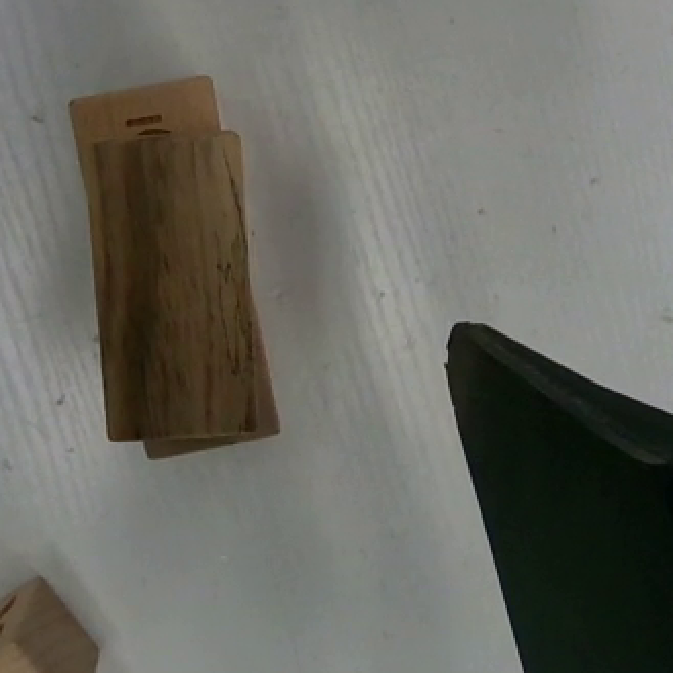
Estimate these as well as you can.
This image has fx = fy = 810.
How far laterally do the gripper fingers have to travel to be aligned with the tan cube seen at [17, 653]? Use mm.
48 mm to the left, roughly.
